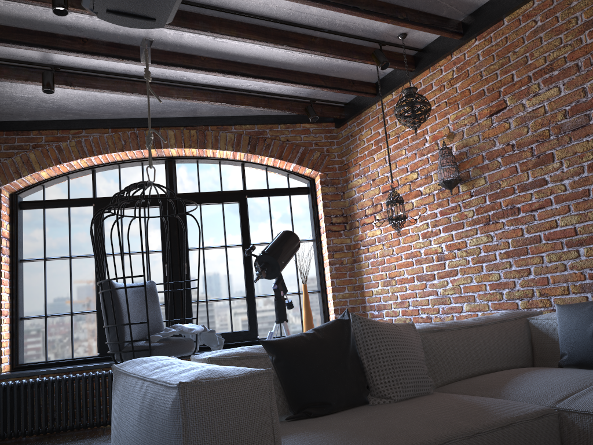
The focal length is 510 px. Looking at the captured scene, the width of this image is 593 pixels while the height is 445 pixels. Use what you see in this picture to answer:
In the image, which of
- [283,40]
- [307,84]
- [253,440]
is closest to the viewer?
[253,440]

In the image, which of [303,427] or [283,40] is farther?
[283,40]

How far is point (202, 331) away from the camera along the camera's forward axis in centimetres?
337

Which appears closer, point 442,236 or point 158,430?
point 158,430

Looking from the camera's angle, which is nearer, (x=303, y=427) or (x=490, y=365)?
(x=303, y=427)

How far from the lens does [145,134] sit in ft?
15.8

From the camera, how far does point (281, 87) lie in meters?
4.48

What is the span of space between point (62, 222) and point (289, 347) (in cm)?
4181

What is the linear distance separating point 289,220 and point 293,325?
28.5 ft

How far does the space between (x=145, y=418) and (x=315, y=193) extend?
3.93m

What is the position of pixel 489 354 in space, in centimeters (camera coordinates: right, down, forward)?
(99, 66, 264)

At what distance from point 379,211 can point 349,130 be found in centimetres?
93

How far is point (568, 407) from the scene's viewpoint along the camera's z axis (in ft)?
6.04

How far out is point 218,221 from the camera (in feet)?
141

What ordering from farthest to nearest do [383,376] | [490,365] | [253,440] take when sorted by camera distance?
[490,365] → [383,376] → [253,440]

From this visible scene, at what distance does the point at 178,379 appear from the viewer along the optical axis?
4.48ft

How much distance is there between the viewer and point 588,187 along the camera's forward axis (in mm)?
2919

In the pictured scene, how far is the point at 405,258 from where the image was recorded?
4.31m

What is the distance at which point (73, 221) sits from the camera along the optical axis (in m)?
40.0

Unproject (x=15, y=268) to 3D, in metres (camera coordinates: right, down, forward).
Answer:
(-2.53, 0.39, 4.64)

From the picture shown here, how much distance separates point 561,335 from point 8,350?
4296 mm

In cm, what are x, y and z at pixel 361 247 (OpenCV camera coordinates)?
(61, 20, 487)

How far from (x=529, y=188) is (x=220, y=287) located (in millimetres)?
39852
